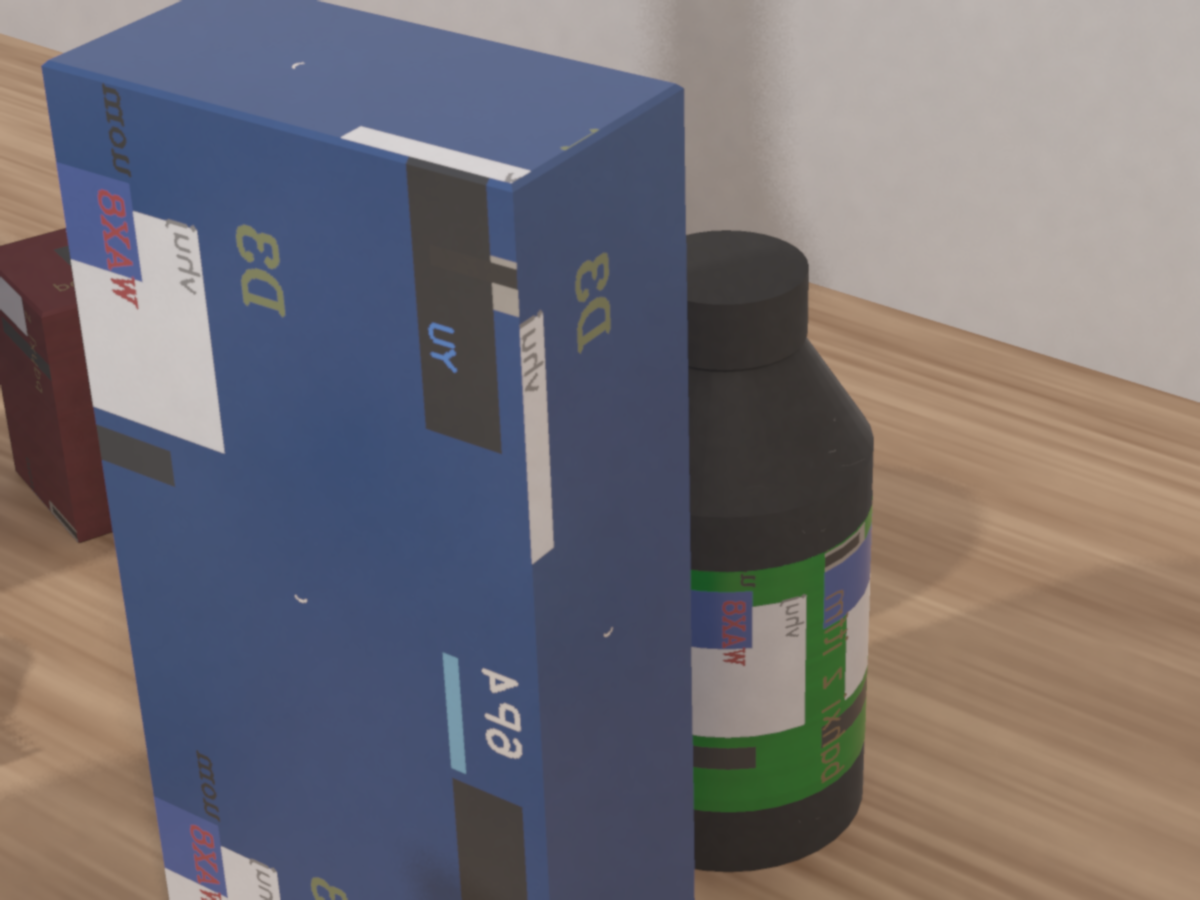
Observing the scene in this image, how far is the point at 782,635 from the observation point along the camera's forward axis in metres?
0.45

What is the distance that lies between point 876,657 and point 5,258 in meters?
0.22

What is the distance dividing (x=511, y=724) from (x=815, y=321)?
0.34 meters

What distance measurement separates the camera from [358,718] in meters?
0.38

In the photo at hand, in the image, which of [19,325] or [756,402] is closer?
[756,402]

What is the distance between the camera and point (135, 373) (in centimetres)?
37.0

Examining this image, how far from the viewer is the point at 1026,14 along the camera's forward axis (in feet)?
2.02

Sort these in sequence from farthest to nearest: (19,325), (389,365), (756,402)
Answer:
(19,325) > (756,402) > (389,365)

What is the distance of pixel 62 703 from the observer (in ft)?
1.75

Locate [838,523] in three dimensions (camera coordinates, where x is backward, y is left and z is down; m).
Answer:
(-0.448, -0.043, 0.013)

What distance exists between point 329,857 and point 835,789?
122 mm

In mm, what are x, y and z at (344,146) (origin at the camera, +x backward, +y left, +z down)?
(-323, 33, -40)

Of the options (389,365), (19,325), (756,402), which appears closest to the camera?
(389,365)

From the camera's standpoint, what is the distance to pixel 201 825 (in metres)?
0.41

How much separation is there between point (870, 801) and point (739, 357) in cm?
11.0

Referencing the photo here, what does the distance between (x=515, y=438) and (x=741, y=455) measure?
0.377ft

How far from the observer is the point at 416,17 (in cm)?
74.9

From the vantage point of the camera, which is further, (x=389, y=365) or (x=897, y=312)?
(x=897, y=312)

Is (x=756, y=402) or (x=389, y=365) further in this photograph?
(x=756, y=402)

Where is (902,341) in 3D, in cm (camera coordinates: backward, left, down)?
(-66.4, -8.1, -2.9)

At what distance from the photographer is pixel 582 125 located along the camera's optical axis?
1.067 ft

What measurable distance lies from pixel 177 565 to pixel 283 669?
2.4 cm

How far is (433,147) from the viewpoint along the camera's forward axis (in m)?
0.32
